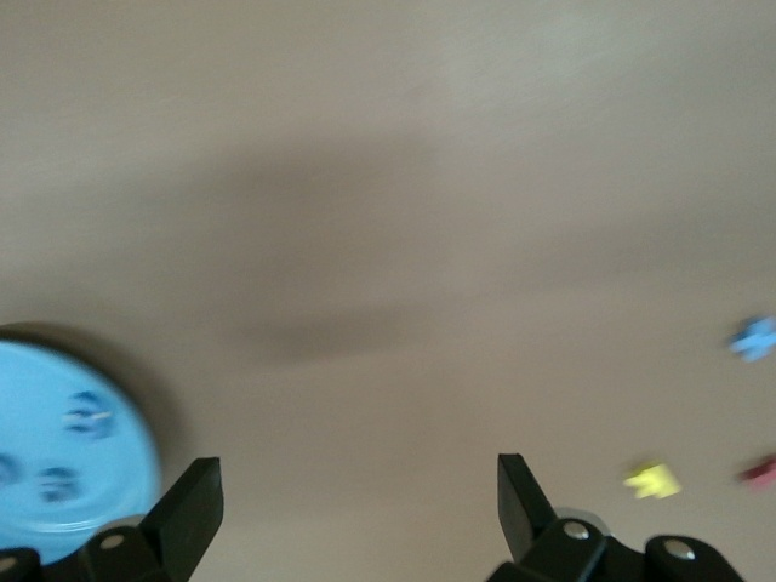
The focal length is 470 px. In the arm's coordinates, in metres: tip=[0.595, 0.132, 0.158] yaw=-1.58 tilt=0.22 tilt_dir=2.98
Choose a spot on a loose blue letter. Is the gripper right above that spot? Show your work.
Loose blue letter: at (753, 337)
Spot straight below the gripper: (379, 302)
Error right in the image ≈ 0.257 m
Error up in the image ≈ -0.028 m
Image right, in the arm's axes = (cos(yaw), sin(yaw)) = (cos(-1.58), sin(-1.58)) = (-0.009, -1.000)
Image up, in the arm's axes = (-sin(yaw), cos(yaw)) = (1.000, -0.009)
Move = error right · image right + error up · image up = 0.257 · (-0.009, -1.000) + (-0.028) · (1.000, -0.009) = (-0.030, -0.257) m
Target = tip + move = (0.595, 0.132) + (-0.030, -0.257) = (0.565, -0.125) m
Length of the move = √((-0.030)² + (-0.257)²) = 0.259 m
Lined up (within 0.02 m)? 0.259 ≥ 0.02, so no
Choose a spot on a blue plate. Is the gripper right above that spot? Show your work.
Blue plate: at (61, 485)
Spot straight below the gripper: (379, 302)
Error right in the image ≈ -0.251 m
Error up in the image ≈ -0.146 m
Image right, in the arm's axes = (cos(yaw), sin(yaw)) = (cos(-1.58), sin(-1.58)) = (-0.009, -1.000)
Image up, in the arm's axes = (-sin(yaw), cos(yaw)) = (1.000, -0.009)
Move = error right · image right + error up · image up = -0.251 · (-0.009, -1.000) + (-0.146) · (1.000, -0.009) = (-0.144, 0.252) m
Target = tip + move = (0.595, 0.132) + (-0.144, 0.252) = (0.451, 0.384) m
Length of the move = √((-0.144)² + 0.252²) = 0.290 m
Lined up (within 0.02 m)? 0.290 ≥ 0.02, so no
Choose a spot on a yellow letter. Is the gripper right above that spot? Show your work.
Yellow letter: at (652, 481)
Spot straight below the gripper: (379, 302)
Error right in the image ≈ 0.210 m
Error up in the image ≈ -0.152 m
Image right, in the arm's axes = (cos(yaw), sin(yaw)) = (cos(-1.58), sin(-1.58)) = (-0.009, -1.000)
Image up, in the arm's axes = (-sin(yaw), cos(yaw)) = (1.000, -0.009)
Move = error right · image right + error up · image up = 0.210 · (-0.009, -1.000) + (-0.152) · (1.000, -0.009) = (-0.154, -0.209) m
Target = tip + move = (0.595, 0.132) + (-0.154, -0.209) = (0.441, -0.077) m
Length of the move = √((-0.154)² + (-0.209)²) = 0.260 m
Lined up (within 0.02 m)? 0.260 ≥ 0.02, so no
